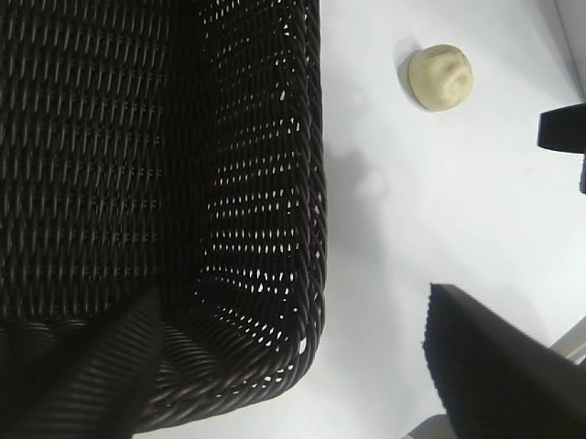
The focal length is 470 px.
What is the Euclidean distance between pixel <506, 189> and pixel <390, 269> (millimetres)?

227 mm

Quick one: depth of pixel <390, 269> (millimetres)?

464 mm

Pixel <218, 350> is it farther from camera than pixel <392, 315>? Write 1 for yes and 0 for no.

0

